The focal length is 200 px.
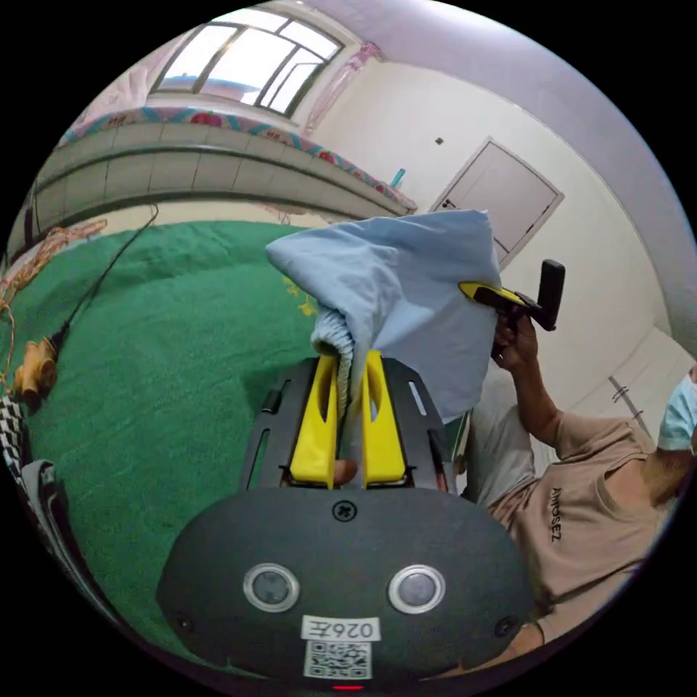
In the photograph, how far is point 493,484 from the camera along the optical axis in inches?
15.15

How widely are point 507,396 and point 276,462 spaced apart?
2.139ft

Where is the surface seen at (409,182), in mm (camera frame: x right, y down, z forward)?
(800, -2363, 2139)

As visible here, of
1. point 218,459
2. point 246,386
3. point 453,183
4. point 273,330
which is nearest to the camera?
point 218,459

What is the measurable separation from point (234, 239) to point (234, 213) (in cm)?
24.4

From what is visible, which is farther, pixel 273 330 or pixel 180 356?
pixel 273 330

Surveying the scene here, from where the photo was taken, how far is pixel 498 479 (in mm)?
382

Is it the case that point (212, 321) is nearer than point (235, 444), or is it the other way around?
point (235, 444)

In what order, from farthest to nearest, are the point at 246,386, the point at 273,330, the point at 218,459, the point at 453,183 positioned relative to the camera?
the point at 453,183 > the point at 273,330 > the point at 246,386 > the point at 218,459

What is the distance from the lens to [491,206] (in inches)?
70.60

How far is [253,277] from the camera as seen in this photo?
1.251 feet

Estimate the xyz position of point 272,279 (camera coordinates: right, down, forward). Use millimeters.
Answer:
(-171, -164, 407)

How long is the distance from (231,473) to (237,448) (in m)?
0.030

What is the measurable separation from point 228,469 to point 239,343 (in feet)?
0.577

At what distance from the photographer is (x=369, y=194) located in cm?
163.2

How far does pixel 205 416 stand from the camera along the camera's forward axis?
19.5 cm

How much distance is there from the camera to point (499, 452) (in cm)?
41.5

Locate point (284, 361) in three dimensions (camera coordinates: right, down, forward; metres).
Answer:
(-0.102, 0.008, 0.300)

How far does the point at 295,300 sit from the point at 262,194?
112.4 centimetres

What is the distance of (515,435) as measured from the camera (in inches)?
15.92

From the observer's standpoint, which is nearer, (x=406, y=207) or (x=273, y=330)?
(x=273, y=330)

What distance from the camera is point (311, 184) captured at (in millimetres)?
1135

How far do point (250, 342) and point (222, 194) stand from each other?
3.682ft
